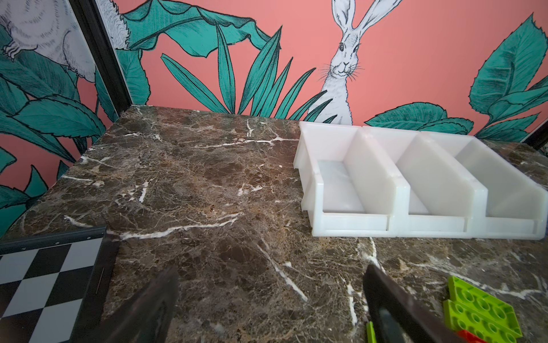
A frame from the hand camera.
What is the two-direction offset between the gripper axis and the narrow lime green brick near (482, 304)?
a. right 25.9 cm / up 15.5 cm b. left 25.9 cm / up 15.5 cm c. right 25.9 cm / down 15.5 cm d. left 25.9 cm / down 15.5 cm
c
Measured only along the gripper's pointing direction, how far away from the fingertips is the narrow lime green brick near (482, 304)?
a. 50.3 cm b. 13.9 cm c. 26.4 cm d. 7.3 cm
d
